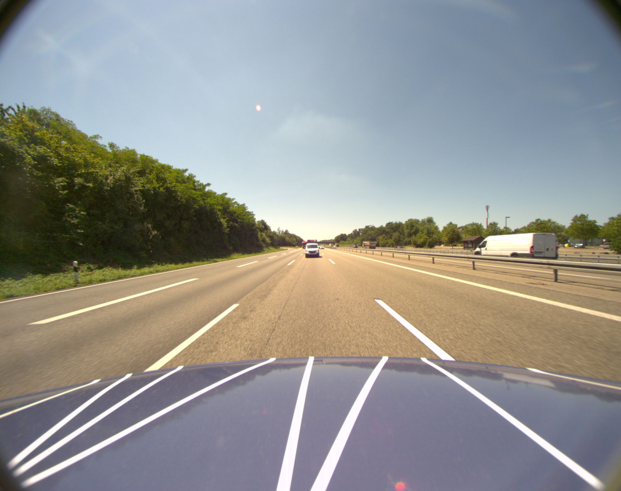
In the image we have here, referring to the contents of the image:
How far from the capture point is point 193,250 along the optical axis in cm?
2616

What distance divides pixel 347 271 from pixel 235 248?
31.0 m

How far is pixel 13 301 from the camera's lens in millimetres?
7351

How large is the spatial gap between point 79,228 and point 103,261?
2.53 m

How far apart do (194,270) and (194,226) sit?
1296 centimetres

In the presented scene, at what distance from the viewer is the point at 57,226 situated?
12.9 metres

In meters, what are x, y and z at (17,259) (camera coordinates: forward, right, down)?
(10.91, -14.73, 0.58)

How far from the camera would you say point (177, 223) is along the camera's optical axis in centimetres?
2741

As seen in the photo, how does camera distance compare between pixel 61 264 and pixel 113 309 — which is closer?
pixel 113 309

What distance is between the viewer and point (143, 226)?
18223mm

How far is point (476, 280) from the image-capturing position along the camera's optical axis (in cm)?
901

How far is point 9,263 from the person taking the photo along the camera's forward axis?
1044cm

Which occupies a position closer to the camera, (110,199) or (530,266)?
(530,266)

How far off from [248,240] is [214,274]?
3713cm

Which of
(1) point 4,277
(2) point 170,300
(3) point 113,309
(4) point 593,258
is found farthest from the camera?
(4) point 593,258

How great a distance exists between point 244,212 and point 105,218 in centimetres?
2997

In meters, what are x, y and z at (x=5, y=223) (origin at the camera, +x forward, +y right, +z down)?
(10.83, -15.23, -1.21)

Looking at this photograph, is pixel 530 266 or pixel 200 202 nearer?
pixel 530 266

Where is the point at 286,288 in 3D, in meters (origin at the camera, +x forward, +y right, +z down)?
(8.57, -0.99, 1.57)

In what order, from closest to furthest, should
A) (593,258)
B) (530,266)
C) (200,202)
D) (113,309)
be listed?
(113,309), (530,266), (593,258), (200,202)

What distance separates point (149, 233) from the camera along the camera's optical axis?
60.9 ft

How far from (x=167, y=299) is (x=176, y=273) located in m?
8.02

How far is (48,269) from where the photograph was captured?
37.2 ft
